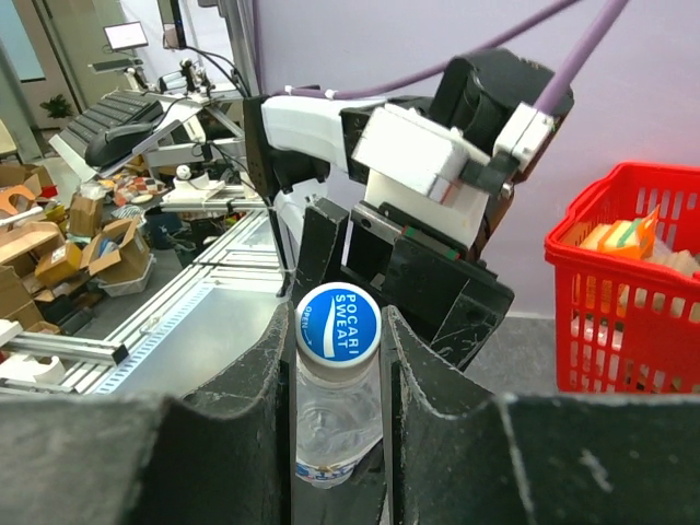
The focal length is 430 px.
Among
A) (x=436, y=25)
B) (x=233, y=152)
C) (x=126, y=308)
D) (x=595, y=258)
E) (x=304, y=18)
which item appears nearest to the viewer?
(x=595, y=258)

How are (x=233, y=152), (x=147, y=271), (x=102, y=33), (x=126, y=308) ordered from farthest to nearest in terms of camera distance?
1. (x=102, y=33)
2. (x=147, y=271)
3. (x=126, y=308)
4. (x=233, y=152)

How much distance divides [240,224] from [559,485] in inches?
49.12

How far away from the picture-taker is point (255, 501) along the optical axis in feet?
0.216

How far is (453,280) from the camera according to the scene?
206 mm

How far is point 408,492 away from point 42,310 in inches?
105.04

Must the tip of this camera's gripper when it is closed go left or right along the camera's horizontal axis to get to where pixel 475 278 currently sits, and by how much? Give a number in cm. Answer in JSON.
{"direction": "right", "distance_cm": 6.0}

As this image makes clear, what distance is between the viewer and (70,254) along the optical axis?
2.389 metres

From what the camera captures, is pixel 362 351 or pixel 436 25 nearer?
pixel 362 351

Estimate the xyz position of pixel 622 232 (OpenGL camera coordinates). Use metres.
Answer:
(0.334, 0.038, -0.516)

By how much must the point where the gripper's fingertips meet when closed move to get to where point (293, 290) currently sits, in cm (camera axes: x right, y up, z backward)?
(-2.8, 0.3, -8.8)

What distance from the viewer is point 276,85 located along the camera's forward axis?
2.415 ft

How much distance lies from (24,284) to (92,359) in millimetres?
1943

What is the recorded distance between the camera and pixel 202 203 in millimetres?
1358

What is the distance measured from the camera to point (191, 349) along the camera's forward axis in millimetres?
760

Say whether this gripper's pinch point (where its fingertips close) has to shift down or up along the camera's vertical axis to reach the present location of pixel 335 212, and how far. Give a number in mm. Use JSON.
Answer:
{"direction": "up", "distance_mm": 43}

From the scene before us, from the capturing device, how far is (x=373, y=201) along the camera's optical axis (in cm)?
22.5

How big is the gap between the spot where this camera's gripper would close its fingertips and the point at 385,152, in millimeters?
67

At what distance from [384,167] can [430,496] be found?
12.8 cm

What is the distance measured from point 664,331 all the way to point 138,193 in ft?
14.036

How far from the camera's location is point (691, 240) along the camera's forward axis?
616 millimetres

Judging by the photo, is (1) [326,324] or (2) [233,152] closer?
(1) [326,324]

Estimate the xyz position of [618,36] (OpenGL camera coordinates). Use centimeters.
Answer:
(36.5, 30.7, -57.3)

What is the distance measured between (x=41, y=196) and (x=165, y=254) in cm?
124.2

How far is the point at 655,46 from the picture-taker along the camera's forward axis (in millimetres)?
565

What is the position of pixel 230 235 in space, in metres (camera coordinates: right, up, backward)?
(-0.323, 0.078, -1.175)

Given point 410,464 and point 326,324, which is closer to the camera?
point 410,464
